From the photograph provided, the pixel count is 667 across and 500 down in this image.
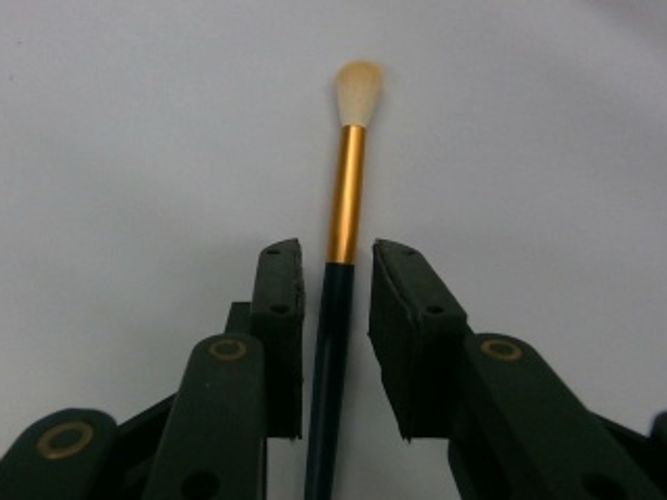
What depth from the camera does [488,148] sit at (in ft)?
0.405

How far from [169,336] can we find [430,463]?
0.076 m

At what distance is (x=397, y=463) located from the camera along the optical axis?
0.119m

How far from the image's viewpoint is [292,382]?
0.075 m

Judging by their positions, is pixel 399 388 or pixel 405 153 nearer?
pixel 399 388

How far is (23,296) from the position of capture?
115mm

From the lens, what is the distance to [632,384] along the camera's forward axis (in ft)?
0.405

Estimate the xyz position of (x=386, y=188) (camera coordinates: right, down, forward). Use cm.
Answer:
(1.4, -1.6, 12.2)

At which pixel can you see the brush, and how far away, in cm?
(336,273), 11.5 cm

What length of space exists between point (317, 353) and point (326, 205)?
0.127 ft

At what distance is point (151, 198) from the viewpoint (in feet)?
0.386

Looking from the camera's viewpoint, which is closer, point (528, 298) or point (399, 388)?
point (399, 388)

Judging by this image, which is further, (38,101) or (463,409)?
(38,101)

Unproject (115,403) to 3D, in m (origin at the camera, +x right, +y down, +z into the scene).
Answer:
(-0.058, 0.041, 0.115)

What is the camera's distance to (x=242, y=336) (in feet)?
0.235

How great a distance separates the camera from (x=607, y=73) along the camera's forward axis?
0.414 ft

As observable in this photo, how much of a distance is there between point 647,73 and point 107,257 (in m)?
0.152
